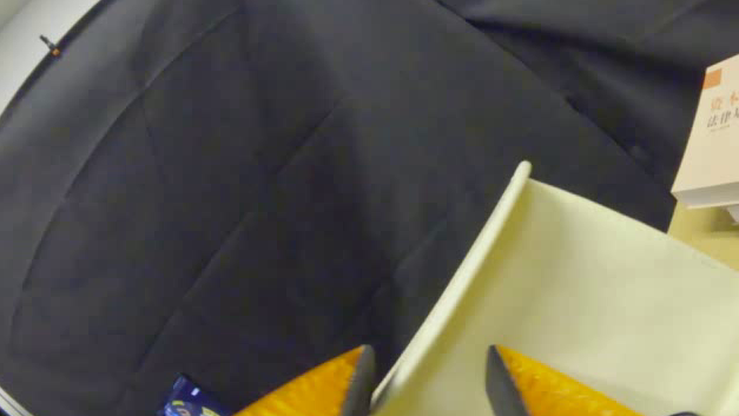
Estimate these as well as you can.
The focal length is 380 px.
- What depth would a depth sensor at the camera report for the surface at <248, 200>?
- Approx. 83.0 centimeters.
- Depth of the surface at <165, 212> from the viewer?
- Approx. 80.8 centimeters.
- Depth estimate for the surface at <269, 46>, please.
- Approx. 87.3 centimeters.
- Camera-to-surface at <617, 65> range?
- Approx. 62.9 centimeters.
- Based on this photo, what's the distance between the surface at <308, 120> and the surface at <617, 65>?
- Approx. 71.1 centimeters.
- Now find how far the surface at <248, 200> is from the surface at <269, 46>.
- Approx. 45.0 centimeters.
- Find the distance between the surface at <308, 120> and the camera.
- Approx. 85.2 centimeters.
